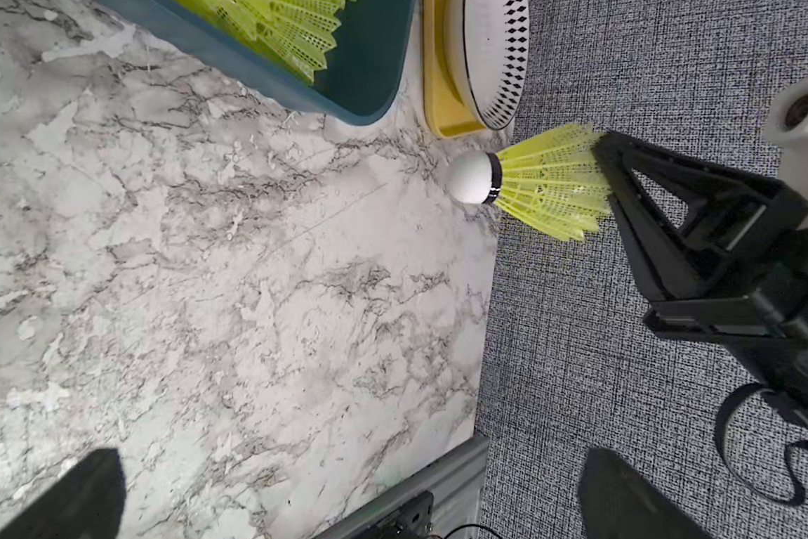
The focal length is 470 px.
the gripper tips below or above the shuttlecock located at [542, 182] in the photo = below
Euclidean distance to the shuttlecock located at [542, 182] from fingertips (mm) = 195
